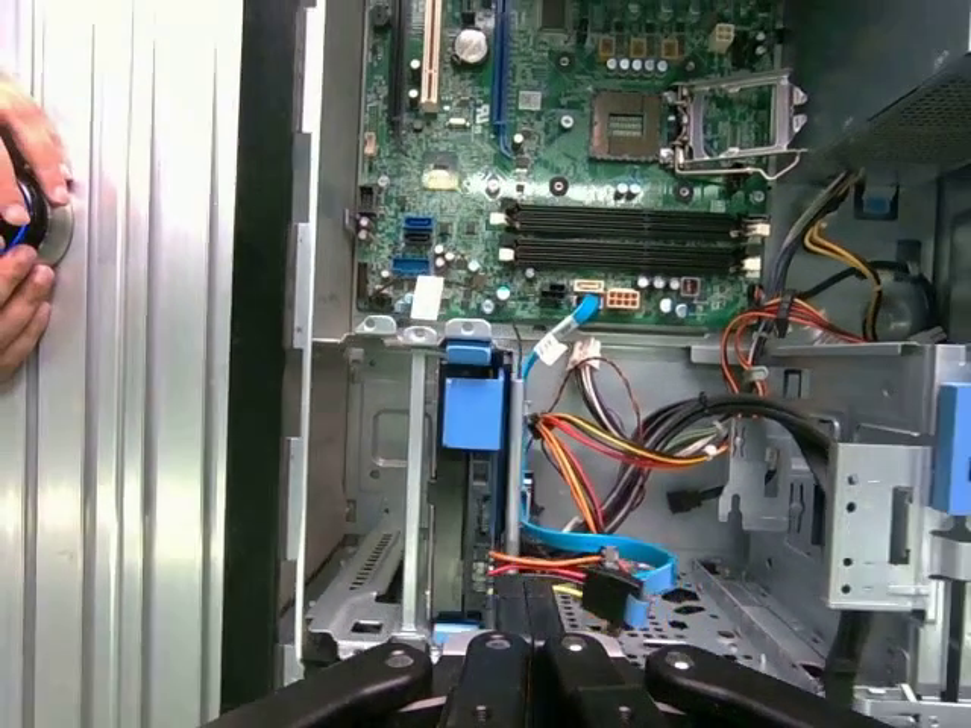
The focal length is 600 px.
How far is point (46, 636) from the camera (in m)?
0.389
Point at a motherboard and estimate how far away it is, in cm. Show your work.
Position in the image: (562, 150)
Edge pixels: (362, 152), (771, 165)
Apparent span = sqrt((771 - 362)**2 + (165 - 152)**2) = 409 px
Real span ~ 23.9 cm
Distance = focal length * real span / apparent span = 600 * 23.9 / 409 = 35.1 cm
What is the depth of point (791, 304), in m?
0.324
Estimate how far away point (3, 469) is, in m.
0.387
